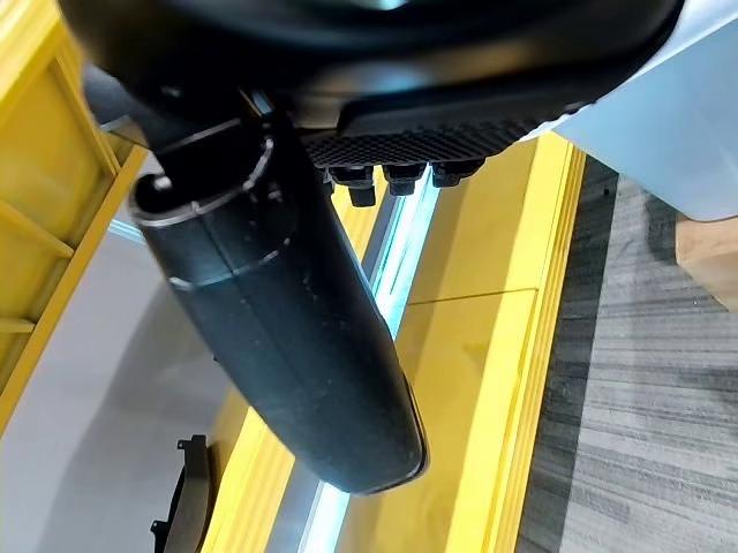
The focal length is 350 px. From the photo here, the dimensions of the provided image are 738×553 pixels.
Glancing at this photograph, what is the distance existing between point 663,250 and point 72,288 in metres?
1.075

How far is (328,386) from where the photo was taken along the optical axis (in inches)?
2.80

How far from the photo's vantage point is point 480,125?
0.207ft

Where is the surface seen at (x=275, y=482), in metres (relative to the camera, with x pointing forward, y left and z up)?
(0.384, 0.101, -0.218)

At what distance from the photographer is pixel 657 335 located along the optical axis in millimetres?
599

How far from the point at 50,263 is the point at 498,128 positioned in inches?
30.01

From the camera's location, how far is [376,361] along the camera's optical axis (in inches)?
2.93

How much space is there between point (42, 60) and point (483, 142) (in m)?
0.498

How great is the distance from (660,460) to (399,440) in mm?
668

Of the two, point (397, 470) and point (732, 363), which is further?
point (732, 363)

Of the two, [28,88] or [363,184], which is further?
[28,88]

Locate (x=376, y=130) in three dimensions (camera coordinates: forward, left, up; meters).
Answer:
(0.062, -0.002, 0.027)

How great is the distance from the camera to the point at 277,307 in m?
0.061

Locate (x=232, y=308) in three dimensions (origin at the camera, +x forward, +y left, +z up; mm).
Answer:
(60, 23, -4)

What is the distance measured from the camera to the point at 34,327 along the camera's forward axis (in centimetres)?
57.1

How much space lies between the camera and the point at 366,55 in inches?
1.90

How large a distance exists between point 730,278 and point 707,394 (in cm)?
19.8

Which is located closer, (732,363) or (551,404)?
(732,363)

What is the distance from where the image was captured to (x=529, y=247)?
0.645m

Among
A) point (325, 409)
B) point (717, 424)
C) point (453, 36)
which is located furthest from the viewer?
point (717, 424)

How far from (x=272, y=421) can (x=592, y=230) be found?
875 millimetres

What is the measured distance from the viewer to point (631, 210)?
0.713 m

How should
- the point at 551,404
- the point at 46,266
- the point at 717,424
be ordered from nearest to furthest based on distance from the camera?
the point at 717,424 → the point at 46,266 → the point at 551,404
